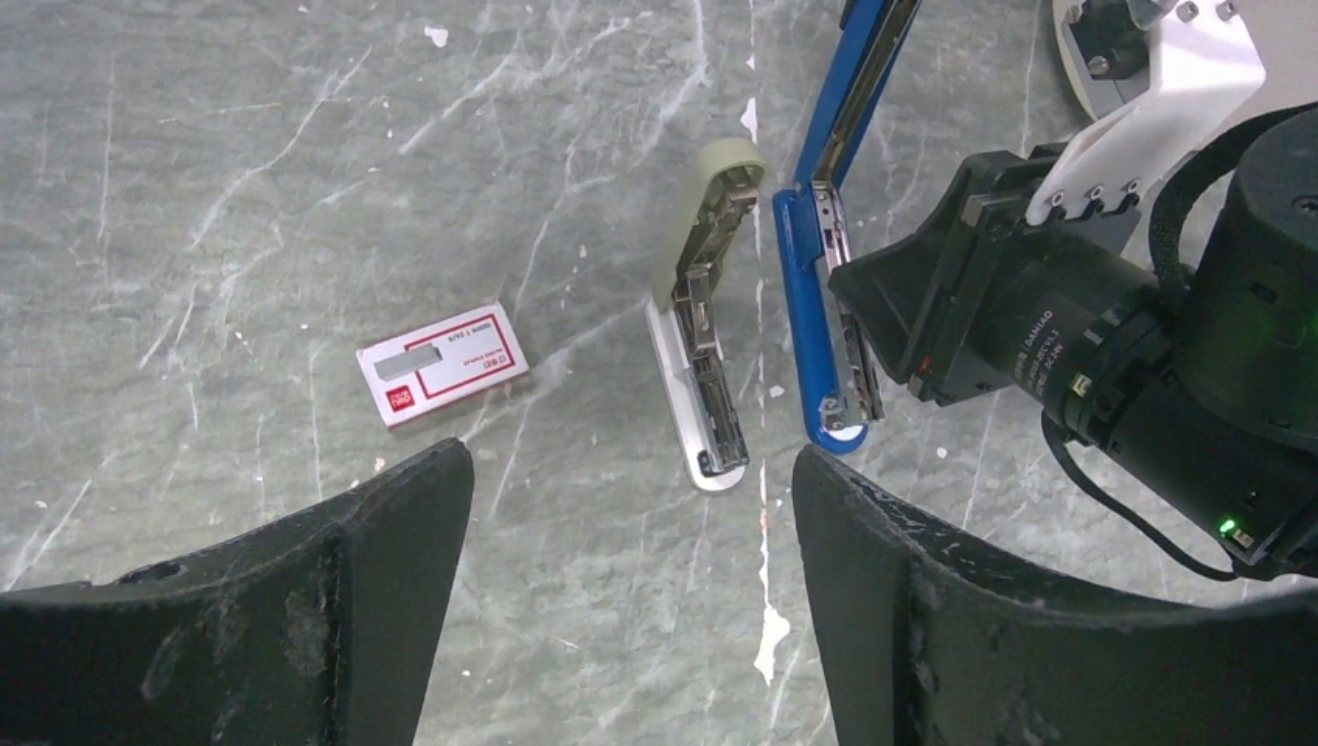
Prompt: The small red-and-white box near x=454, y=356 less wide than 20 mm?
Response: No

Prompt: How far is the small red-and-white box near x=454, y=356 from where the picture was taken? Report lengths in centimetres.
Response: About 30.8 cm

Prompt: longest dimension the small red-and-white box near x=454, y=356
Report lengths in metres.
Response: About 0.067 m

